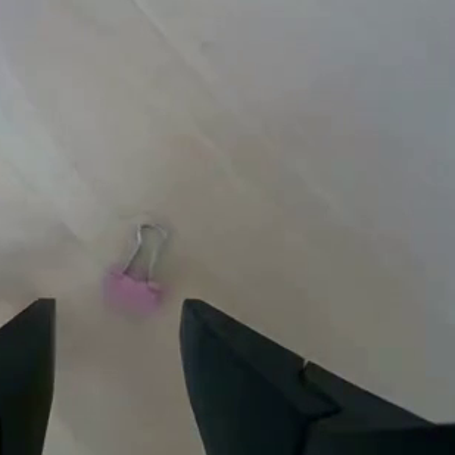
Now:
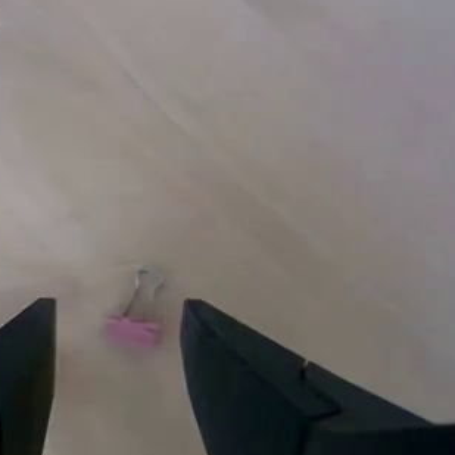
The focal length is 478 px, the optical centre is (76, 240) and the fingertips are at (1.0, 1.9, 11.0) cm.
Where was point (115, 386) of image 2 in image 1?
[115, 347]
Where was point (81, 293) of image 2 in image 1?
[81, 249]
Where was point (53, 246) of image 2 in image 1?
[51, 198]
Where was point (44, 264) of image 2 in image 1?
[41, 217]
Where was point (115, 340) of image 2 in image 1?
[116, 300]
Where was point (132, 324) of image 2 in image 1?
[134, 283]
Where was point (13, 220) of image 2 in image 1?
[9, 168]
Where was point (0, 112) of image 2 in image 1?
out of view
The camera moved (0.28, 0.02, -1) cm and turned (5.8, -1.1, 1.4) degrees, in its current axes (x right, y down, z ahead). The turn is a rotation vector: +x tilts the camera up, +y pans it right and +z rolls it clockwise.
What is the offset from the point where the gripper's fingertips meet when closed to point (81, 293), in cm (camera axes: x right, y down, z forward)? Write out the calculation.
In image 1: (81, 249)
Lens distortion: small
Without the rotation = (81, 249) rotated by (-5.8, 1.1, -1.4) degrees = (91, 297)
Disparity in x = 91 - 81 = 10 px
Pixels from centre = 91 - 76 = 15 px
Depth = (focal length * move right - pixels from centre * move ahead) / disparity = (478 * 0.28 - 15 * (-1)) / 10 = (133.84 - (-15)) / 10 = 148.84 / 10 = 14.9 cm
Right of the camera = (x - centre x) * depth / focal length = (81 - 76) * 14.9 / 478 = 0.2 cm
Down from the camera = (y - centre y) * depth / focal length = (293 - 240) * 14.9 / 478 = 1.7 cm
Offset = (right, down, depth) - fingertips = (0.2, 1.7, 14.9) - (1.0, 1.9, 11.0) = (-0.8, -0.2, 3.9) cm
Between the fingers? no
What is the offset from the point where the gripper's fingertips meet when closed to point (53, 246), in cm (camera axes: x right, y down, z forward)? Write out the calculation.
In image 1: (51, 198)
Lens distortion: small
Without the rotation = (51, 198) rotated by (-5.8, 1.1, -1.4) degrees = (60, 247)
Disparity in x = 60 - 53 = 7 px, too small to triangulate
Estimated depth ~ 15.9 cm
Right of the camera = (x - centre x) * depth / focal length = (53 - 76) * 15.9 / 478 = -0.8 cm
Down from the camera = (y - centre y) * depth / focal length = (246 - 240) * 15.9 / 478 = 0.2 cm
Offset = (right, down, depth) - fingertips = (-0.8, 0.2, 15.9) - (1.0, 1.9, 11.0) = (-1.8, -1.7, 4.9) cm
Between the fingers? no
